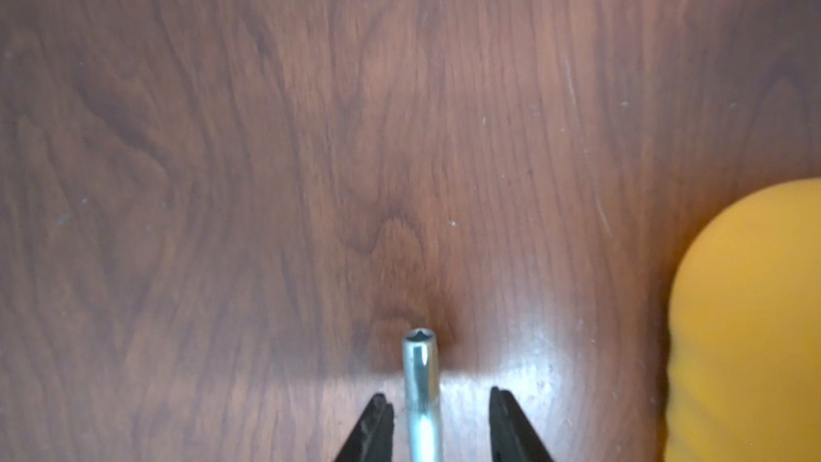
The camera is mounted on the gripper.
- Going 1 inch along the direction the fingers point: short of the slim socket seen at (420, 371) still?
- No
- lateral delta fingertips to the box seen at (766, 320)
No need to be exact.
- 3 inches to the right
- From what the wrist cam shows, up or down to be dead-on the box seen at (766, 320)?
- Up
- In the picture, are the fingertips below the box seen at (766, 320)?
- Yes
